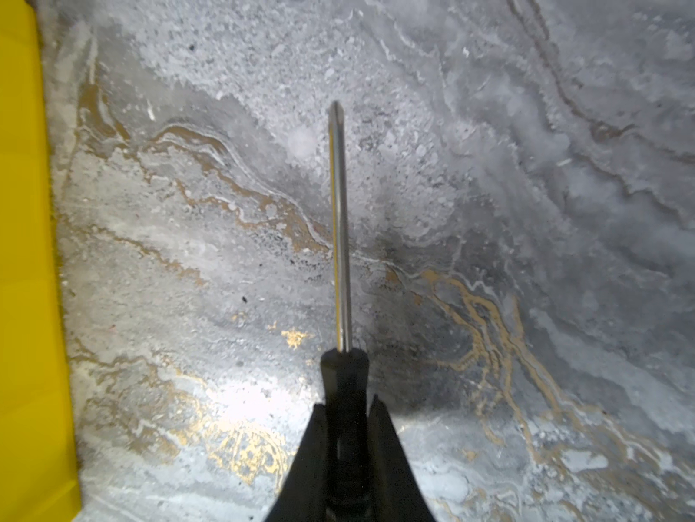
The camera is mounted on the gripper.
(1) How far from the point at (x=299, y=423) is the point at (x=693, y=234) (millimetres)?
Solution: 164 mm
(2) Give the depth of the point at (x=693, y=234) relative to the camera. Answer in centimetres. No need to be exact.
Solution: 10 cm
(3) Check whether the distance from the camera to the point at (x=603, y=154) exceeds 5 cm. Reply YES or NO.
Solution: YES
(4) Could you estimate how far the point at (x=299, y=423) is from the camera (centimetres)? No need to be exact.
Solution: 12 cm
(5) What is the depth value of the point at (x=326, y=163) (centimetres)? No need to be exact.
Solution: 12 cm
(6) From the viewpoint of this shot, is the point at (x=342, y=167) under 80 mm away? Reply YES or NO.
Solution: NO
